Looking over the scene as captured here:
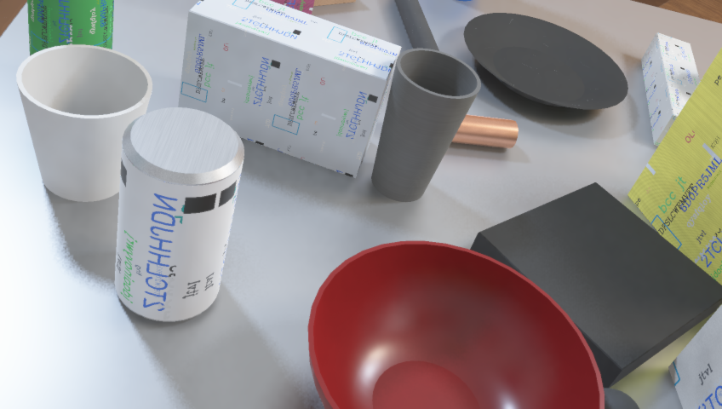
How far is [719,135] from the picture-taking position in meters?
0.608

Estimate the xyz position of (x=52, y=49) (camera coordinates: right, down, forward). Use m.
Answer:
(-0.209, -0.105, 0.510)

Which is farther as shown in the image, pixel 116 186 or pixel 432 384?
pixel 116 186

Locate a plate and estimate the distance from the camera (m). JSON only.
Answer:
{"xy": [545, 61], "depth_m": 0.860}

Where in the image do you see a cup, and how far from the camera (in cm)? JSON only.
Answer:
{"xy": [421, 120], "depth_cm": 55.4}

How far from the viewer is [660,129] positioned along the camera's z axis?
0.785m

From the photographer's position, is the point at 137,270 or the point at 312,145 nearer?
the point at 137,270

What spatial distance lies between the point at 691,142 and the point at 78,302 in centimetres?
49.6

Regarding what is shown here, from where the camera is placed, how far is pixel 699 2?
79.68 inches

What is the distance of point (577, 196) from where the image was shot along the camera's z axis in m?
0.640

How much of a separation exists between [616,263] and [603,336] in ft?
0.278

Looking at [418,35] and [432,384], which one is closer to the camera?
[432,384]

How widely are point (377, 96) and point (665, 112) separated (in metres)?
0.375

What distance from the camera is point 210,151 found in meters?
0.411

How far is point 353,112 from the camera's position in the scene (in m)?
0.583

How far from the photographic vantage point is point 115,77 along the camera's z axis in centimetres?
53.4

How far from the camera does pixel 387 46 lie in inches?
23.54

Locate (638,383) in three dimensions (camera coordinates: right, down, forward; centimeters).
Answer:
(19.6, 12.6, 53.2)

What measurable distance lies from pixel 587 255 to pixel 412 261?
6.64 inches
